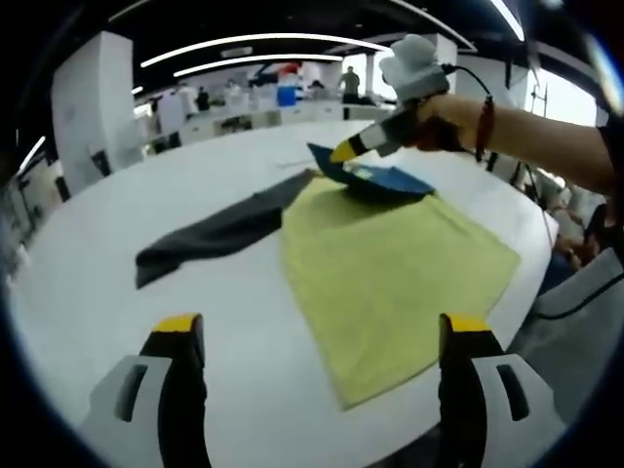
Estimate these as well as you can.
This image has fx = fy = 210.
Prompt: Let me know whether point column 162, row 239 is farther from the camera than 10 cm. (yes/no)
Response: yes

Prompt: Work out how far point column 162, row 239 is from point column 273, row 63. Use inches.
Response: about 265.1 in

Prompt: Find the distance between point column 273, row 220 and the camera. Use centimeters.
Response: about 32.3 cm

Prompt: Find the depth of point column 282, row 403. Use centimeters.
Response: about 13.0 cm

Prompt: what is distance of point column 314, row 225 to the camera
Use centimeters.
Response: about 31.8 cm

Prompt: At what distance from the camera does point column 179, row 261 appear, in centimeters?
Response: about 25.4 cm

